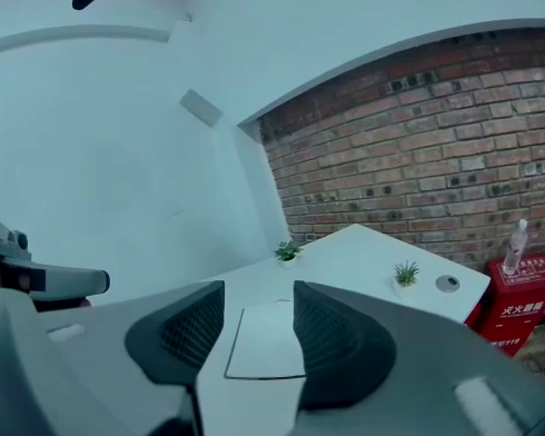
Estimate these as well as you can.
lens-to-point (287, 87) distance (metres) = 0.575
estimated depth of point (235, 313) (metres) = 0.476
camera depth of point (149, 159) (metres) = 0.611
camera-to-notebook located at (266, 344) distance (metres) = 0.354
